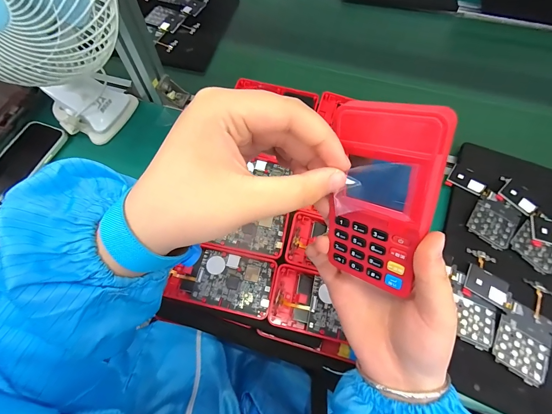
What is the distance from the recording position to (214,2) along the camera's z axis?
0.63 metres

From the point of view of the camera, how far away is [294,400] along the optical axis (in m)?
0.38

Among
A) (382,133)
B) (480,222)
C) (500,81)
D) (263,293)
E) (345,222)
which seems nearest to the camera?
(382,133)

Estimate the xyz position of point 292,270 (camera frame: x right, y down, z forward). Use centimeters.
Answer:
(1.6, 6.8, 30.5)

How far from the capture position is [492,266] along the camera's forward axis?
1.240ft

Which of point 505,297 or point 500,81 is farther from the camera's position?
point 500,81

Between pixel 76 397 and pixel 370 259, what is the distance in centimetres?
23.6

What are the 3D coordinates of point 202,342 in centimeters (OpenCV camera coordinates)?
(-10.9, 20.0, 41.8)

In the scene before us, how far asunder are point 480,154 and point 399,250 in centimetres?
37.5

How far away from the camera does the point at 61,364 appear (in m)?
0.18

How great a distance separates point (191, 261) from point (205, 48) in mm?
539

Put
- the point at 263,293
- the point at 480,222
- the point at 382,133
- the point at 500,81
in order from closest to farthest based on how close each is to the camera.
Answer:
the point at 382,133, the point at 263,293, the point at 480,222, the point at 500,81

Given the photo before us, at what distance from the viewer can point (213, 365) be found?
39.2 centimetres

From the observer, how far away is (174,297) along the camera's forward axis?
0.28 m

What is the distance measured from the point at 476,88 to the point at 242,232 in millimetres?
762

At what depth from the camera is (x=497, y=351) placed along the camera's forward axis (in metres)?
0.33

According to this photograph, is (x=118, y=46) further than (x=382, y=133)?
Yes

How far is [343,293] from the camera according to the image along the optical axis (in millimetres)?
234

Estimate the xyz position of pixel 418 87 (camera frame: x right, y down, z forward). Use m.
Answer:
(0.363, -0.308, 0.731)

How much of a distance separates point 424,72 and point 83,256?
820mm

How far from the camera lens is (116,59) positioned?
1.440 ft

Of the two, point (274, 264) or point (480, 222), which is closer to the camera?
point (274, 264)

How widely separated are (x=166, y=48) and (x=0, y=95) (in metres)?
0.29
